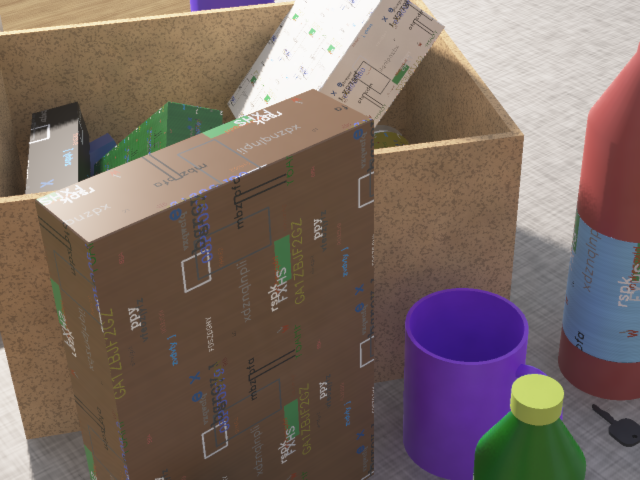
**Question:** Checking: how far is the key located at (621, 428) from my camera right now, in centimetres? Round it. Number only.
**Answer:** 88

**Question:** Find the distance between pixel (505, 156) and the camera. Answer in centimetres. Round it. Number only.
**Answer:** 83

**Question:** Does the camera see the box located at (224, 301) at a greater distance than the mug located at (459, 389)? Reply YES or NO.
**Answer:** NO.

